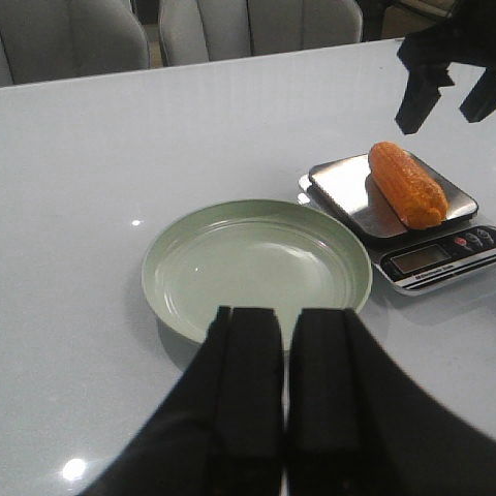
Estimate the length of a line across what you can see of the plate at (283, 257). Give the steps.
Physical span ≈ 19.4 cm
Edge pixels: (143, 263), (370, 282)
Span in pixels = √((370 − 143)² + (282 − 263)²) = 228 px
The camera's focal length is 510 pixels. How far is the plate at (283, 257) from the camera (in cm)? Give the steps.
Depth = focal length × physical span / span in pixels = 510 × 19.4 / 228 = 43.4 cm
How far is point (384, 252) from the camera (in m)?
0.467
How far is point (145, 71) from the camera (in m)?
0.866
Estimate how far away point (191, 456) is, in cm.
6.8
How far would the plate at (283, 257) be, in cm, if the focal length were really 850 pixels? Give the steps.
Depth = focal length × physical span / span in pixels = 850 × 19.4 / 228 = 72.3 cm
